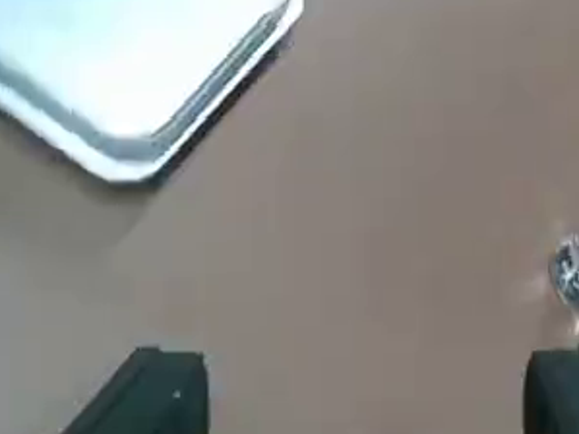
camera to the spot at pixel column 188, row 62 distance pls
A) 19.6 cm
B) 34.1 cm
B
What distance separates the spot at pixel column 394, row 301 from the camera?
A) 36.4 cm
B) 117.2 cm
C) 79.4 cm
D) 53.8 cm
A
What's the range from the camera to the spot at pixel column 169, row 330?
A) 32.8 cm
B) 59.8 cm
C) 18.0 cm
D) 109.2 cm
A
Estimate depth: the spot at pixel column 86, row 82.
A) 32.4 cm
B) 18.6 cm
A
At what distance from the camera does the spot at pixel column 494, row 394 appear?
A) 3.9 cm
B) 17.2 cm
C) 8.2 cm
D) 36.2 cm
D
